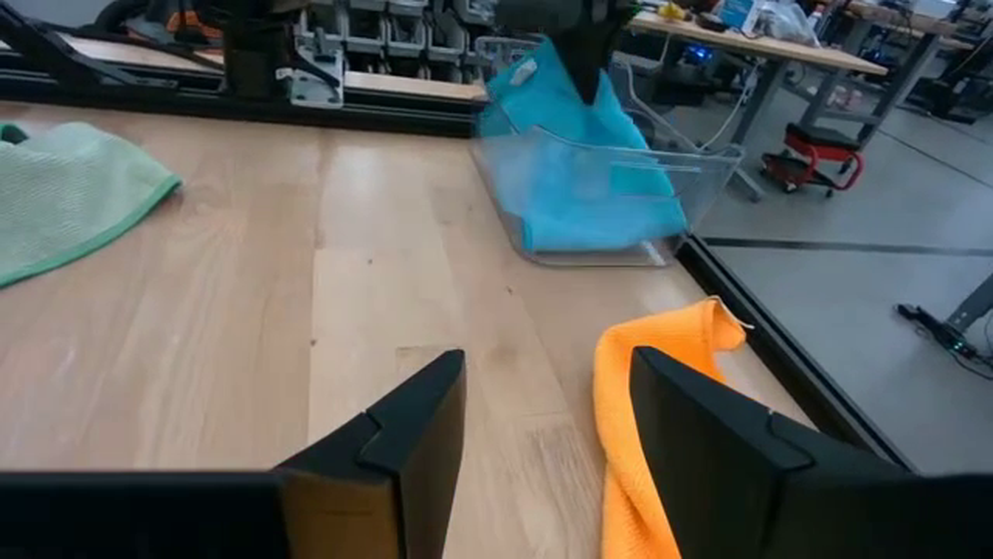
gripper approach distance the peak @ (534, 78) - 359 millimeters
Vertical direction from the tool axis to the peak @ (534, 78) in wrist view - up
